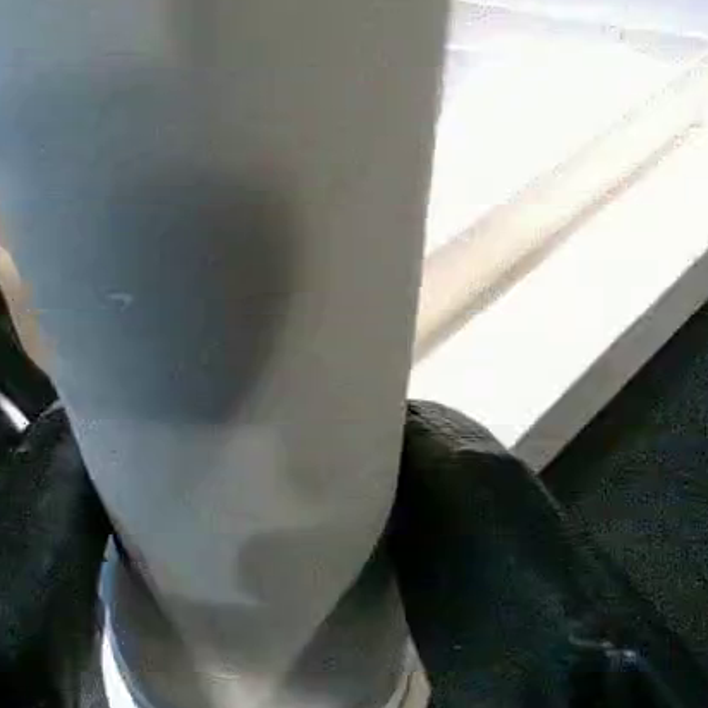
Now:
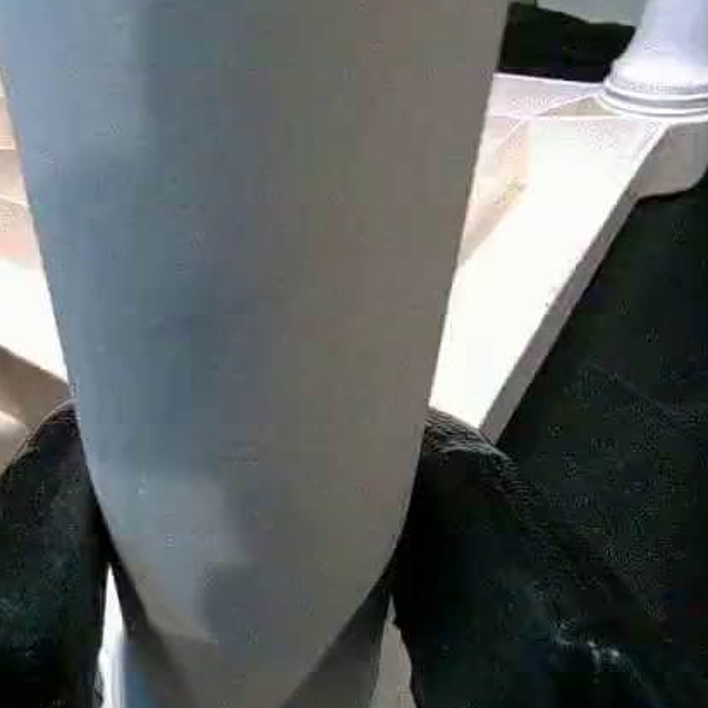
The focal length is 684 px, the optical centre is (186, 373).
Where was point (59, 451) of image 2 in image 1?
on the gripper
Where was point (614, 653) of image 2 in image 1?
on the gripper
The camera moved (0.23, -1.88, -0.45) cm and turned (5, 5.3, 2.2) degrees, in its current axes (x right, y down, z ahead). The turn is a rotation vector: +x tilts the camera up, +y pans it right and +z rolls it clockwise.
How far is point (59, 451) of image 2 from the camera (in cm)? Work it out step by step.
In image 1: it moves with the camera, so can't triangulate
Depth ≈ 8.5 cm
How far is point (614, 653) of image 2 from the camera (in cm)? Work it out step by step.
In image 1: it moves with the camera, so can't triangulate
Depth ≈ 5.9 cm
